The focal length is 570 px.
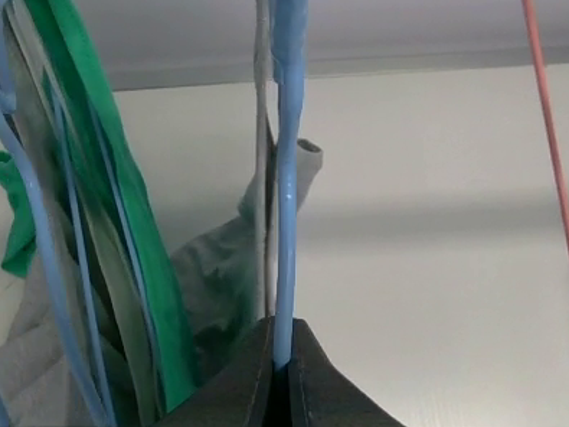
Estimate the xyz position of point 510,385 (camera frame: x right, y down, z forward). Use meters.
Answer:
(0.218, 0.165, 0.528)

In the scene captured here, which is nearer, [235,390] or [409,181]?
[235,390]

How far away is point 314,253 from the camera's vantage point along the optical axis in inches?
22.50

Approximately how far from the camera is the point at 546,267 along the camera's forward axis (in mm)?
573

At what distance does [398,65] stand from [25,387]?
503 millimetres

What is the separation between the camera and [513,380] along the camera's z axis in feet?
1.74

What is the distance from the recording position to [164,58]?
0.64 meters

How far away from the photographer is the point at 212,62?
651 millimetres

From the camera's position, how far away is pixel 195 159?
60.6 centimetres

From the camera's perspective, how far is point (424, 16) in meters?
0.62

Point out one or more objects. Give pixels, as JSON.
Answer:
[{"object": "light blue hanger", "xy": [288, 124]}]

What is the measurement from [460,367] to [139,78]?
1.505 ft

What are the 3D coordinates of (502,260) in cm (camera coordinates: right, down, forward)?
(22.3, 4.8, 57.5)

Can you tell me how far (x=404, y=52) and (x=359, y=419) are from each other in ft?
2.08

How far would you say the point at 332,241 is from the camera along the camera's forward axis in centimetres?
57.7

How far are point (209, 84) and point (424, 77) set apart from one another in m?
0.24

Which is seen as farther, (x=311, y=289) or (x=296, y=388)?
(x=311, y=289)

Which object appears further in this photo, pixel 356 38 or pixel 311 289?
pixel 356 38
